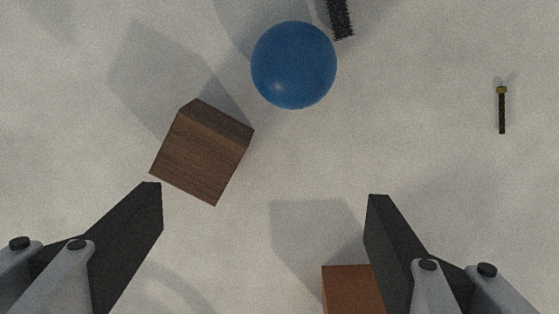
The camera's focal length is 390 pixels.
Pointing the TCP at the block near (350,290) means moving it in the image down.
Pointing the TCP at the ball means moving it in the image up.
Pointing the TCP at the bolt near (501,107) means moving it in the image up.
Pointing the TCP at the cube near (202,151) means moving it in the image up.
